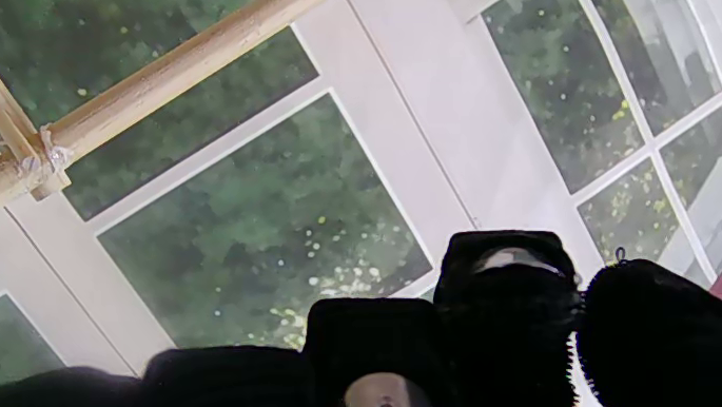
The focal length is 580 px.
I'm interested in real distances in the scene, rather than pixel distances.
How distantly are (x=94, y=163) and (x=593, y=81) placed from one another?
429 millimetres

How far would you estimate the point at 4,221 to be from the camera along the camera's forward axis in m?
0.45

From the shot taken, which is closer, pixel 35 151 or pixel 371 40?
pixel 35 151

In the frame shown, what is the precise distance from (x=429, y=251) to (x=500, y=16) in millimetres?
209

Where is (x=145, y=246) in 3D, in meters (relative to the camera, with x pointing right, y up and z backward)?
(-0.175, -0.036, -0.474)

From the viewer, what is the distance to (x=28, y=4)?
0.43 metres

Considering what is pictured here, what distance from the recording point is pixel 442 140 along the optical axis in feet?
1.66

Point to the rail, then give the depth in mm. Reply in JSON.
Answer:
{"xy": [193, 50], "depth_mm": 243}

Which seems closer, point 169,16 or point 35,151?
point 35,151

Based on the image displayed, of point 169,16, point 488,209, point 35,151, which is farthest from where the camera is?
point 488,209

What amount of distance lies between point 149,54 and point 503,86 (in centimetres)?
29.0

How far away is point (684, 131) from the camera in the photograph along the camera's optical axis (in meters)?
0.55

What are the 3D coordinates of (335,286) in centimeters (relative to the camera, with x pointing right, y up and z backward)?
(-2.2, -7.4, -50.3)

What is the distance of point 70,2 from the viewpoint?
1.428ft

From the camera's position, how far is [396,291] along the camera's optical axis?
513mm

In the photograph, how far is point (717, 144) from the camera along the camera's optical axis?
0.56 metres

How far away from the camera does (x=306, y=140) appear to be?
1.591 feet

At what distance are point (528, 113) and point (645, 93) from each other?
11.6 cm
